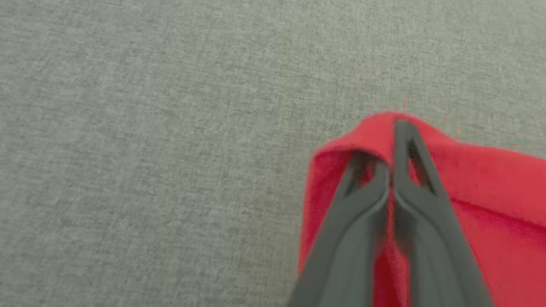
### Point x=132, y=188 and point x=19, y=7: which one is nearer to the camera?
point x=132, y=188

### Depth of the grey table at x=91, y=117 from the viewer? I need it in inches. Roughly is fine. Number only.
6

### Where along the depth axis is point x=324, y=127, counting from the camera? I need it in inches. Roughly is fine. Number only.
6

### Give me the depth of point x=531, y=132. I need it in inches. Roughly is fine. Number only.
6

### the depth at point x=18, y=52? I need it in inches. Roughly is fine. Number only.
6

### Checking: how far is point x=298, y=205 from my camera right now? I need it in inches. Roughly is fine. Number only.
5

